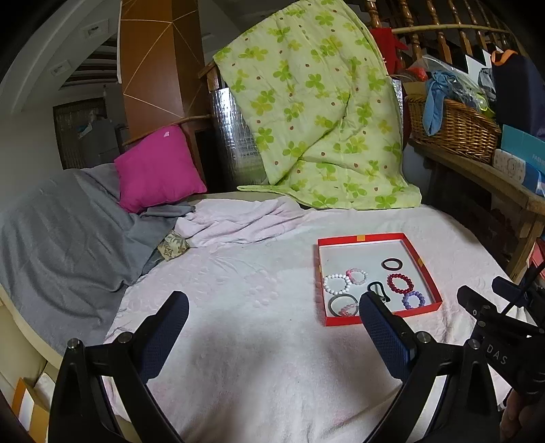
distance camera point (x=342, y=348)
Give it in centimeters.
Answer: 32.5 cm.
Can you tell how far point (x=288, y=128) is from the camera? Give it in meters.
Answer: 0.906 m.
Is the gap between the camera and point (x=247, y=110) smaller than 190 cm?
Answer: Yes.
